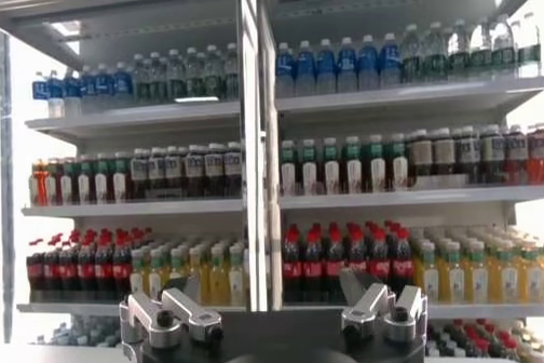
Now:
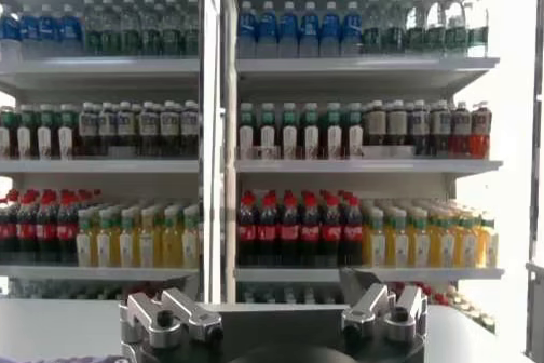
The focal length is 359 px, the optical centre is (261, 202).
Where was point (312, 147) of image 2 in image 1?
[355, 181]
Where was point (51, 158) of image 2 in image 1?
[107, 202]
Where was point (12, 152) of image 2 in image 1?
[74, 198]
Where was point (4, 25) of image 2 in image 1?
[67, 85]
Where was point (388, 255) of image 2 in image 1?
[442, 291]
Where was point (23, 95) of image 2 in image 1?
[83, 146]
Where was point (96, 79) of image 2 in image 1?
[146, 126]
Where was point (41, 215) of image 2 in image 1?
[99, 256]
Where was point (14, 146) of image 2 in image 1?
[75, 192]
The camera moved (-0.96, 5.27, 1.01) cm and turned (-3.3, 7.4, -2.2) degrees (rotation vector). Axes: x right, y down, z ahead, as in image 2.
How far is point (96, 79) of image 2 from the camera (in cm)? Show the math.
Same point in image 1: (146, 126)
Lens distortion: small
With the camera's turn undone = (146, 126) rotated by (3.3, -7.4, 2.2) degrees = (94, 94)
Disparity in y = 94 − 79 = 15 px
Pixels from centre = 94 − 202 = -108 px
Depth = (focal length × move down − pixels from centre × move ahead) / disparity = (359 × 5.27 − (-108) × 1.01) / 15 = (1891.93 − (-109.08)) / 15 = 2001.01 / 15 = 133.4 cm
